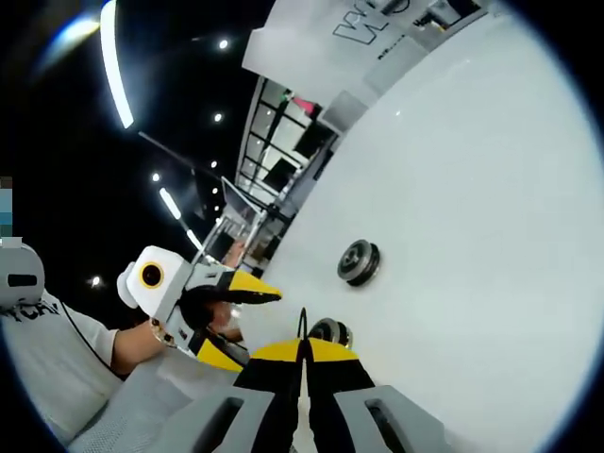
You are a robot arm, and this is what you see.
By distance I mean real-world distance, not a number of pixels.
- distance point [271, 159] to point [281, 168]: 1.80 meters
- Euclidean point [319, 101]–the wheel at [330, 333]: 2.73 meters
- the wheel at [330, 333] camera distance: 0.14 meters
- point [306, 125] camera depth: 3.31 meters
